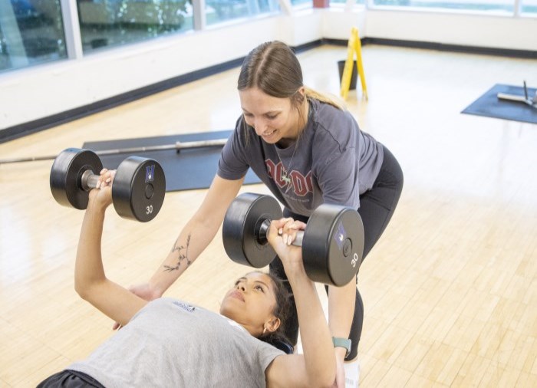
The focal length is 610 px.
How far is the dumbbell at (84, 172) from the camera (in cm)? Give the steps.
Opposite edges: (50, 171), (165, 194)
Actual size ≈ 30.0 cm
Apparent size = √((165 - 50)² + (194 - 171)²) = 117 px
Distance from the camera = focal length · actual size / apparent size = 610 · 30.0 / 117 = 156.4 cm
